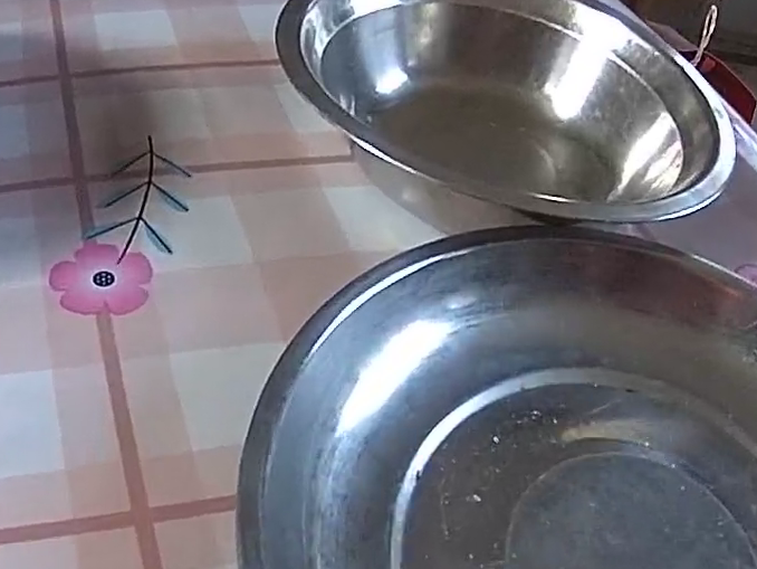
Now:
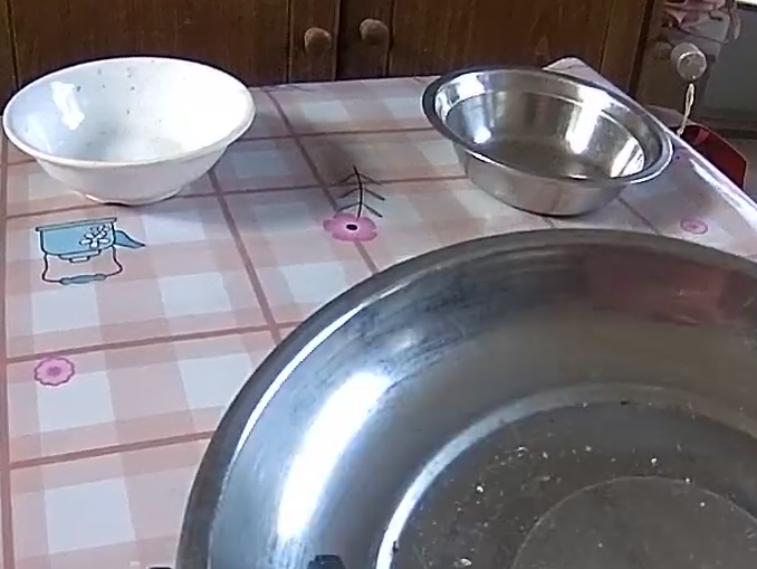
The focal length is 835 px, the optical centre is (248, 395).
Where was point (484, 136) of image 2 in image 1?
[393, 82]
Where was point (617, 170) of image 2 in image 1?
[633, 170]
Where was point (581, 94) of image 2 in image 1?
[578, 19]
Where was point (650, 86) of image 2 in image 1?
out of view
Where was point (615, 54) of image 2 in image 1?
out of view
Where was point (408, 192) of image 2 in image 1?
[236, 192]
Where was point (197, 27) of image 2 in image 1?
out of view
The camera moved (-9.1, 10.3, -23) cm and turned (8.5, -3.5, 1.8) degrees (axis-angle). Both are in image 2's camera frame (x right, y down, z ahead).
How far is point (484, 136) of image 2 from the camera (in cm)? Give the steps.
In image 1: (393, 82)
Lens distortion: too large to triangulate
Depth ≈ 54.6 cm
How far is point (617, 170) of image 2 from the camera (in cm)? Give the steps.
In image 1: (633, 170)
Lens distortion: too large to triangulate
Depth ≈ 51.8 cm
